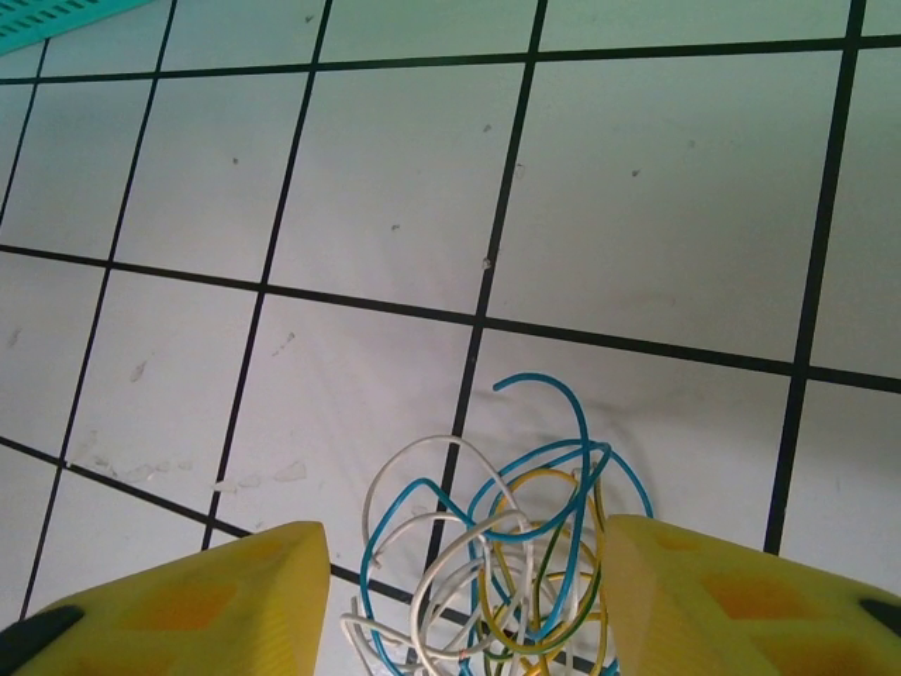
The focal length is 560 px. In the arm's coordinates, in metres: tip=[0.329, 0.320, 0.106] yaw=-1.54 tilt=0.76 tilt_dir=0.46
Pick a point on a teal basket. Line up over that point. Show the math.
Teal basket: at (26, 27)
Where the gripper would land: (569, 505)
Error right in the image ≈ -0.273 m
Error up in the image ≈ 0.252 m
Image right, in the arm's axes = (cos(yaw), sin(yaw)) = (cos(-1.54), sin(-1.54)) = (0.031, -1.000)
Image up, in the arm's axes = (-sin(yaw), cos(yaw)) = (1.000, 0.031)
Move = error right × image right + error up × image up = -0.273 × (0.031, -1.000) + 0.252 × (1.000, 0.031) = (0.244, 0.281) m
Target = tip + move = (0.329, 0.320) + (0.244, 0.281) = (0.573, 0.601) m
Length of the move = √(0.244² + 0.281²) = 0.372 m
Lined up before the move (within 0.02 m)? 0.372 ≥ 0.02, so no
